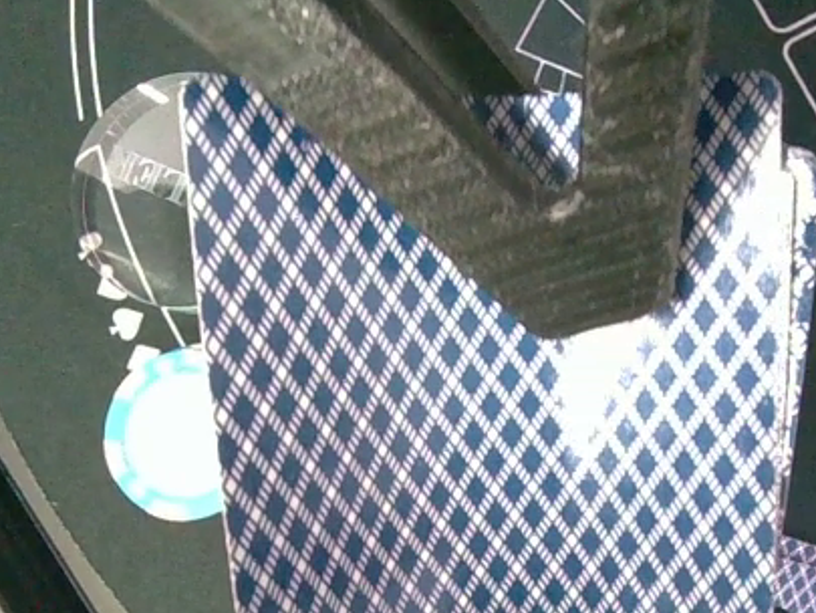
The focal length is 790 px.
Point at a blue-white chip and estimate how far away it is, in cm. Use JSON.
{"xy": [160, 430], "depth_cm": 18.3}
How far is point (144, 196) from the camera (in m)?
0.20
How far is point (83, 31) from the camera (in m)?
0.21
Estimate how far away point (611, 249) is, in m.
0.07
